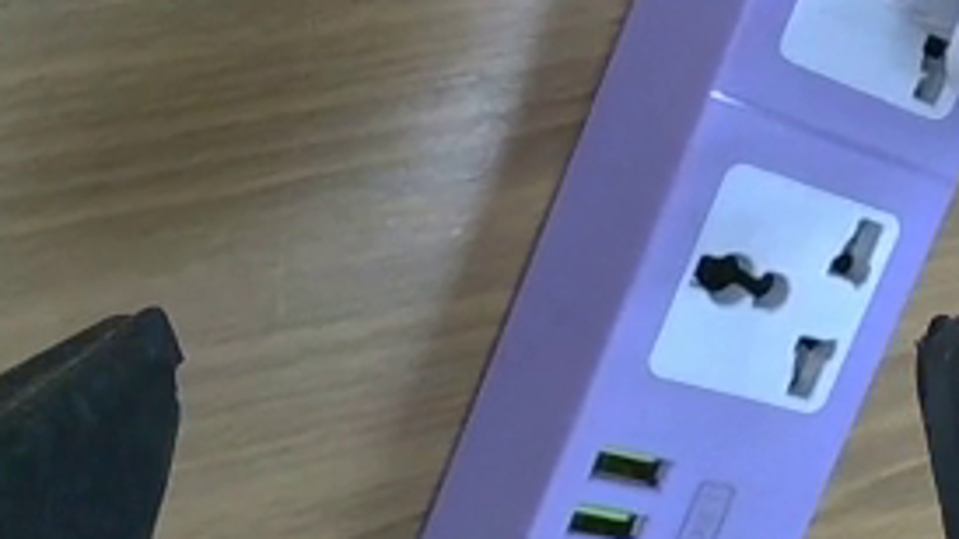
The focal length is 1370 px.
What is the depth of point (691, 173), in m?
0.191
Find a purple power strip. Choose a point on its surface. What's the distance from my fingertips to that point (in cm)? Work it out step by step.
Where the fingertips would meet: pixel (547, 340), depth ≈ 14.9 cm
Purple power strip: pixel (628, 505), depth ≈ 20.5 cm
Ahead = object depth - fingertip depth = 20.5 - 14.9 = 5.6 cm
Right of the fingertips ≈ 1.0 cm
Down from the fingertips ≈ 3.1 cm
Total distance = √(ahead² + right² + down²) = √(5.6² + 1.0² + 3.1²) = 6.5 cm
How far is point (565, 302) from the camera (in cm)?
20.8
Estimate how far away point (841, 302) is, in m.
0.208
